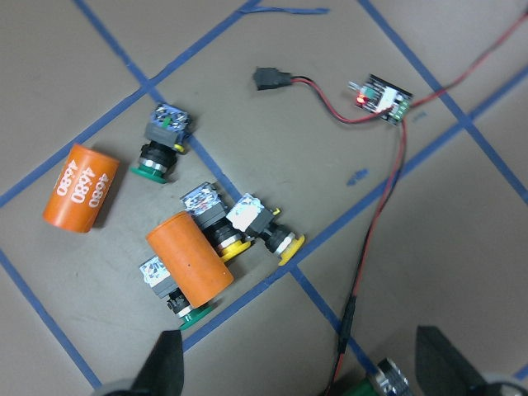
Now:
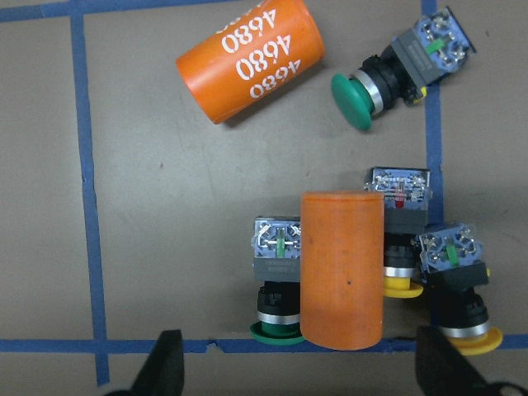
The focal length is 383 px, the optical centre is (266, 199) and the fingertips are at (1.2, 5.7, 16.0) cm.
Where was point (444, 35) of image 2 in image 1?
[167, 114]
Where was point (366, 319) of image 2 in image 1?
[211, 277]
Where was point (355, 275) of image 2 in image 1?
[190, 259]
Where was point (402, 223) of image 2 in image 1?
[213, 216]
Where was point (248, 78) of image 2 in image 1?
[83, 200]
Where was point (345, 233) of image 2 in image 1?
[173, 241]
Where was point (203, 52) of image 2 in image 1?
[52, 203]
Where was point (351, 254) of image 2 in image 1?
[181, 250]
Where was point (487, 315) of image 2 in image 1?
[287, 231]
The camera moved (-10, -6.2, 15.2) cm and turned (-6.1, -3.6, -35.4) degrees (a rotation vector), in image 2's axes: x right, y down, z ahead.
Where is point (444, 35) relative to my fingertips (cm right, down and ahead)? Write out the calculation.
Match in image 1: (167, 114)
Lens distortion: small
With the camera's turn undone = (167, 114) rotated by (6.1, 3.6, 35.4) degrees = (269, 37)
Shift in x = 269 - 444 = -175 px
Pixels from centre = 269 - 266 = 3 px
Depth = (focal length * move right - pixels from centre * move ahead) / shift = (383 * (-10) - 3 * 15.2) / (-175) = (-3830 - 45.6) / (-175) = -3875.6 / (-175) = 22.1 cm
Right of the camera = (x - centre x) * depth / focal length = (444 - 266) * 22.1 / 383 = 10.3 cm
Down from the camera = (y - centre y) * depth / focal length = (35 - 199) * 22.1 / 383 = -9.5 cm
From the fingertips = (right, down, depth) - fingertips = (10.3, -9.5, 22.1) - (1.2, 5.7, 16.0) = (9.1, -15.2, 6.1) cm
Is that point where the fingertips would close? no
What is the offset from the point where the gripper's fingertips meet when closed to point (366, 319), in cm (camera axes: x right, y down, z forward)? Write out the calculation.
Match in image 1: (211, 277)
Lens distortion: small
With the camera's turn undone = (211, 277) rotated by (6.1, 3.6, 35.4) degrees = (212, 199)
Shift in x = 212 - 366 = -154 px
Pixels from centre = 212 - 266 = -54 px
Depth = (focal length * move right - pixels from centre * move ahead) / shift = (383 * (-10) - (-54) * 15.2) / (-154) = (-3830 - (-820.8)) / (-154) = -3009.2 / (-154) = 19.5 cm
Right of the camera = (x - centre x) * depth / focal length = (366 - 266) * 19.5 / 383 = 5.1 cm
Down from the camera = (y - centre y) * depth / focal length = (319 - 199) * 19.5 / 383 = 6.1 cm
From the fingertips = (right, down, depth) - fingertips = (5.1, 6.1, 19.5) - (1.2, 5.7, 16.0) = (3.9, 0.4, 3.5) cm
Is that point where the fingertips would close? no
